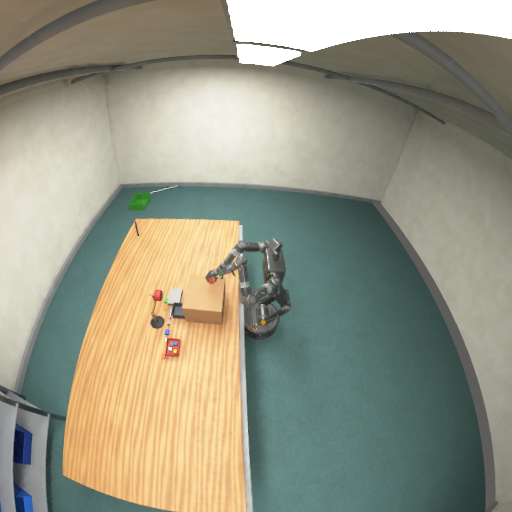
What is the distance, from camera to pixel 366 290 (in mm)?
3555

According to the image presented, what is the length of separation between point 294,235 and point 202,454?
3.95 metres

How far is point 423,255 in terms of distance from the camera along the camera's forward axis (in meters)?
4.32

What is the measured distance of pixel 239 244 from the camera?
1.99 m

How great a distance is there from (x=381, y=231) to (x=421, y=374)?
361.2 cm

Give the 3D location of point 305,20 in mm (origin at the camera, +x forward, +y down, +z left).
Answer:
(507, -967, -203)

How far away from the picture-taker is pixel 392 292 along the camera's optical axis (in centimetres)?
357.2

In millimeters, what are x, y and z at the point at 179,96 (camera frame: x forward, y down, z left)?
(3782, -3554, 1705)

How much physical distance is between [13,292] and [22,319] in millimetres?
458

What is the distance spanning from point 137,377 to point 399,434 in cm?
326.6

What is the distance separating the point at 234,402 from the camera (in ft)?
4.91

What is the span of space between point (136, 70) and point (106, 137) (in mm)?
1795

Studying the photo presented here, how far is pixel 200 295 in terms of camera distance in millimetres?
1898

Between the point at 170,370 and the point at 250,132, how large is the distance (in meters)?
4.92

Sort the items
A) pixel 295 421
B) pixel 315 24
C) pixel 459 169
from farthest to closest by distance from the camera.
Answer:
pixel 459 169
pixel 295 421
pixel 315 24

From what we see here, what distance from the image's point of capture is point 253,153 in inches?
196.15

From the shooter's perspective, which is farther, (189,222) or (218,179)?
(218,179)

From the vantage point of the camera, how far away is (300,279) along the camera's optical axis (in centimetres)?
359.2

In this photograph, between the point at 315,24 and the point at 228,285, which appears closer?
the point at 315,24

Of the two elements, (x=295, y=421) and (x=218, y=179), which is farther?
(x=218, y=179)

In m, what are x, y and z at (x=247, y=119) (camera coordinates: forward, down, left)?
(4.347, -3.118, 0.194)

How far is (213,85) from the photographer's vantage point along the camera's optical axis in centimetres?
369.5

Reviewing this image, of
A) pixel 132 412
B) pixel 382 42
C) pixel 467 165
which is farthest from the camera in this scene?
pixel 467 165
